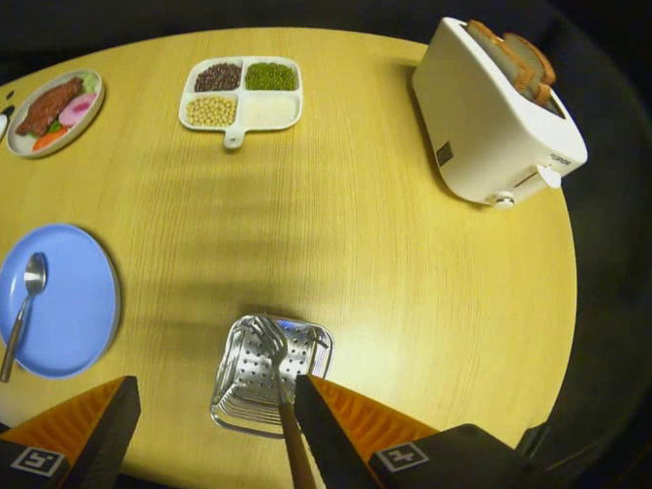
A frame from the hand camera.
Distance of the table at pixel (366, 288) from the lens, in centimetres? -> 31.5 centimetres
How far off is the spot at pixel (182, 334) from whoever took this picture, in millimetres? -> 287 millimetres
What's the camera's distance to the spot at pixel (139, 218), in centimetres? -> 31.9 centimetres
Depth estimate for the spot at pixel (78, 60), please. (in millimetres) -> 406 millimetres
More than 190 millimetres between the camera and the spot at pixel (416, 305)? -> yes
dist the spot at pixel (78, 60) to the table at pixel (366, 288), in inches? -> 28.7 inches
